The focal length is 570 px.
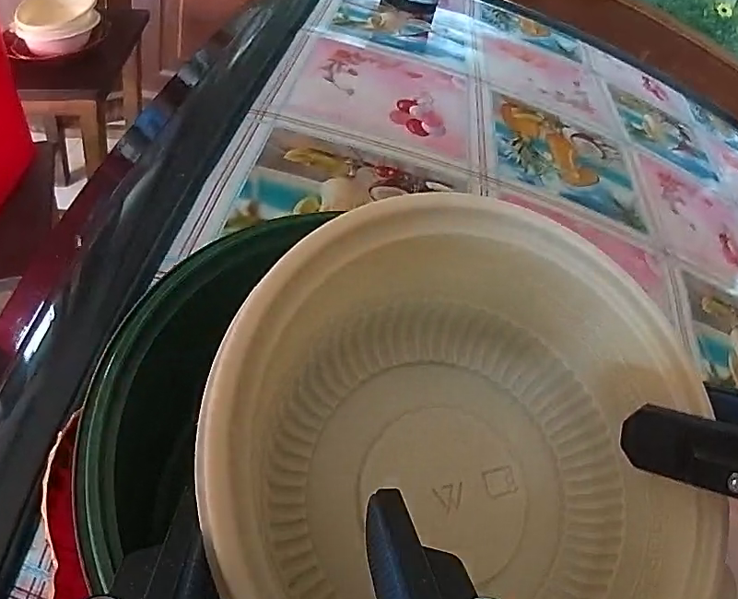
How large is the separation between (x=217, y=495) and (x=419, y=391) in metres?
0.08

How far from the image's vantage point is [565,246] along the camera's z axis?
6.23 inches

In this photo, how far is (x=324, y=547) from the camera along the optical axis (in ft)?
0.44

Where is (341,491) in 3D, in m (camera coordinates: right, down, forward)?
(-0.007, 0.050, 0.143)

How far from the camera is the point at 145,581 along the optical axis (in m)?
0.08

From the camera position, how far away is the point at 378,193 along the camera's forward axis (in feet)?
1.03

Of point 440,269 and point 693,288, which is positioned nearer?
point 440,269

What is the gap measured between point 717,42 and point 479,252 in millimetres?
1513

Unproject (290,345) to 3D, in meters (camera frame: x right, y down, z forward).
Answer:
(-0.018, 0.010, 0.128)

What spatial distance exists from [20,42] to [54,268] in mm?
805

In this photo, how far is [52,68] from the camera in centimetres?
77.9

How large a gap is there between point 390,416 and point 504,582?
0.06 metres

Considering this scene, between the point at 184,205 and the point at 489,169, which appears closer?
the point at 184,205

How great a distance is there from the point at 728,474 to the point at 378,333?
102 mm

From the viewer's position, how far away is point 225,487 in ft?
0.32

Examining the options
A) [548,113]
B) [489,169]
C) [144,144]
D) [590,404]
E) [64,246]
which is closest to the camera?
[590,404]

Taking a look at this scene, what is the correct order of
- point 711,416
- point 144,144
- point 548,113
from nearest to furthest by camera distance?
point 711,416 < point 144,144 < point 548,113

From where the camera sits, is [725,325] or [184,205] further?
[725,325]

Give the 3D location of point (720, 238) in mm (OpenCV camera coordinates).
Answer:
(303, -61, 420)

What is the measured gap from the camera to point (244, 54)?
0.38m

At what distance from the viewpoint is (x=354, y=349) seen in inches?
5.99

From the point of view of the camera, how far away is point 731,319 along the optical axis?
1.145 feet

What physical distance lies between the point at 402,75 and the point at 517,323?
1.021ft
